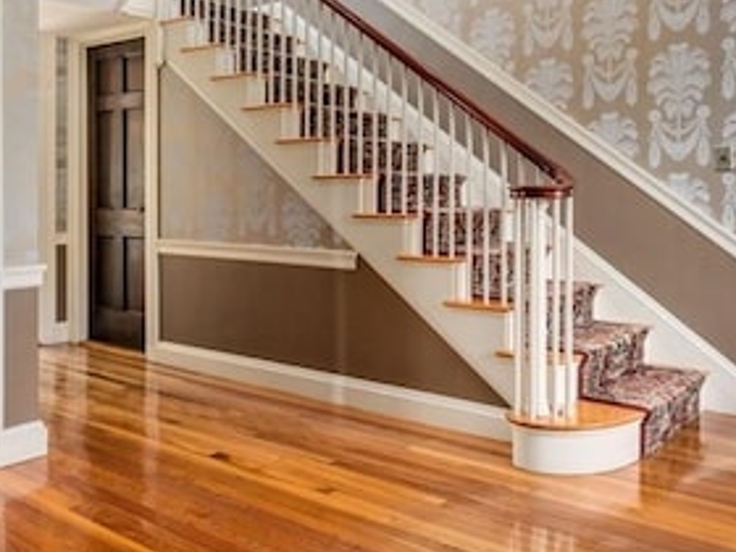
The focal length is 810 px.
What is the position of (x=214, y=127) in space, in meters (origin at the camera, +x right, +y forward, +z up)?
(-0.88, 4.59, 0.86)

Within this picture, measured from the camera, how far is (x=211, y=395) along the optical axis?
4.27 m

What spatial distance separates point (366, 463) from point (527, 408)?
66cm

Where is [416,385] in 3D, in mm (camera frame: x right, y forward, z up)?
(226, 3882, -491)

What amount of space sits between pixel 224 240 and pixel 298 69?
42.3 inches

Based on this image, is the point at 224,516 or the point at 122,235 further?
the point at 122,235

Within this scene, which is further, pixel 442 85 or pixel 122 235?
pixel 122 235

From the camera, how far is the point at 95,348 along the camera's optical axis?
17.9ft

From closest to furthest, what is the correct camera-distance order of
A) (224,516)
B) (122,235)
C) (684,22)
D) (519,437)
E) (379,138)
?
(224,516), (519,437), (684,22), (379,138), (122,235)

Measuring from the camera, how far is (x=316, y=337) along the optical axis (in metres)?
4.26

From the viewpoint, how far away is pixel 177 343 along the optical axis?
4.92 m

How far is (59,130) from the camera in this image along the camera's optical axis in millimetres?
5551

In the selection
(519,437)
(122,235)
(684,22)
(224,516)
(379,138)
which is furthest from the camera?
(122,235)

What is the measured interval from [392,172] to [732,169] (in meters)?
1.64

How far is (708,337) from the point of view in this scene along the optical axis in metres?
3.98

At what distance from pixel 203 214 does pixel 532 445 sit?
2414 millimetres

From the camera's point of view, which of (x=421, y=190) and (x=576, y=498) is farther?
(x=421, y=190)

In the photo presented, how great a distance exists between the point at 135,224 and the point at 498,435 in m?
2.89

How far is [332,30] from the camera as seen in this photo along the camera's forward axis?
4.95m

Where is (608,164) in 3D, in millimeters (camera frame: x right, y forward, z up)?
(1245, 4183, 590)

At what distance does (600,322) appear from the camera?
421 cm

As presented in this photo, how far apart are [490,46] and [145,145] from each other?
220 centimetres

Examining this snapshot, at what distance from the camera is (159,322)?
5.01m
